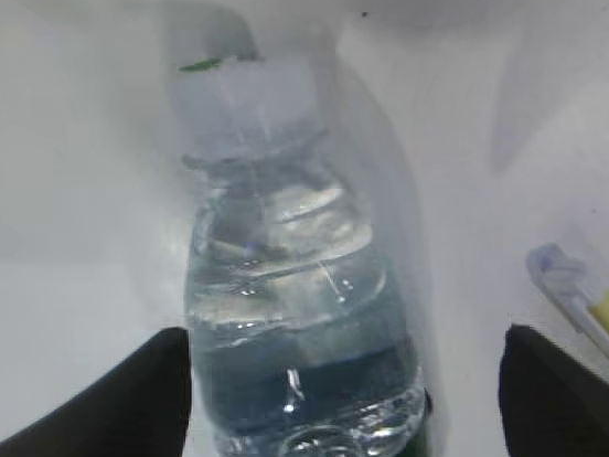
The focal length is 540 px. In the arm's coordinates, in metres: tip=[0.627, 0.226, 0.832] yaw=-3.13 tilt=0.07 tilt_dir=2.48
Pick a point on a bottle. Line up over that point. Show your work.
Bottle: pixel (297, 264)
Spot straight below the gripper: (338, 289)
Error right in the picture ≈ -0.011 m
Error up in the picture ≈ 0.008 m
Picture right, in the arm's axes = (cos(yaw), sin(yaw)) = (cos(-3.13), sin(-3.13)) = (-1.000, -0.012)
Picture up, in the arm's axes = (-sin(yaw), cos(yaw)) = (0.012, -1.000)
Move = error right * picture right + error up * picture up = -0.011 * (-1.000, -0.012) + 0.008 * (0.012, -1.000) = (0.011, -0.008) m
New position = tip + move = (0.627, 0.226) + (0.011, -0.008) = (0.638, 0.218) m
Length of the move = sqrt(0.011^2 + (-0.008)^2) = 0.014 m
Lined up to begin with (within 0.02 m)? 0.014 < 0.02, so yes
